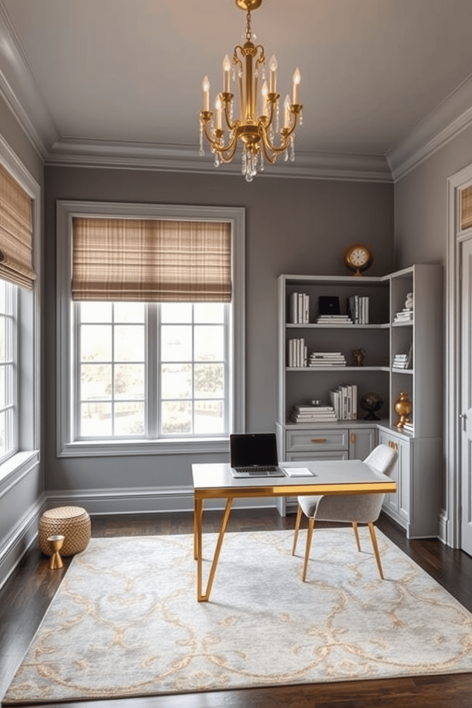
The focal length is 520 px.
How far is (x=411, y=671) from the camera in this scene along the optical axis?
2.32m

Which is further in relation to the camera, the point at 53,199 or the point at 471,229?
the point at 53,199

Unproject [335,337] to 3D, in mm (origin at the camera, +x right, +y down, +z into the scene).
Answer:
(941, -155, 4938)

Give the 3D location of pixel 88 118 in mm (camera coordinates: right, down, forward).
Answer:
(-1133, -1814, 4023)

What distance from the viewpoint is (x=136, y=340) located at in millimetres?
4746

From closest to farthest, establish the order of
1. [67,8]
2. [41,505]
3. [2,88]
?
[67,8] < [2,88] < [41,505]

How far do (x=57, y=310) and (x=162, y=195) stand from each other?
1.38 m

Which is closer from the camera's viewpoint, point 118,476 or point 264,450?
point 264,450

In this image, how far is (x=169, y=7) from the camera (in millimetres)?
2709

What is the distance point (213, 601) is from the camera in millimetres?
2963

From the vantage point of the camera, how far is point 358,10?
8.96 ft

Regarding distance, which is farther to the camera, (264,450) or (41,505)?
(41,505)

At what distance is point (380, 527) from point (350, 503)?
50.3 inches

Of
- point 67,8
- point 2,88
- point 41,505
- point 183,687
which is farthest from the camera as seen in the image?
point 41,505

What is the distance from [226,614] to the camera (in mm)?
2803

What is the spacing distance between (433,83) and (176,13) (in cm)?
179

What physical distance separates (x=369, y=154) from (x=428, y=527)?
3.24 meters

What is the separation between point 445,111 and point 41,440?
4.08 metres

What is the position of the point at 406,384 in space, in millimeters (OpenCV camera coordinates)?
(1492, 265, 4586)

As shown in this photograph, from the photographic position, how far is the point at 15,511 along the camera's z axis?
3619 millimetres

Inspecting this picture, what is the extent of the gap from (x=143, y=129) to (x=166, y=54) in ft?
3.62

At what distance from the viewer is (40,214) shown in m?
4.30

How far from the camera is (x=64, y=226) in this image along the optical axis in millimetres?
4551
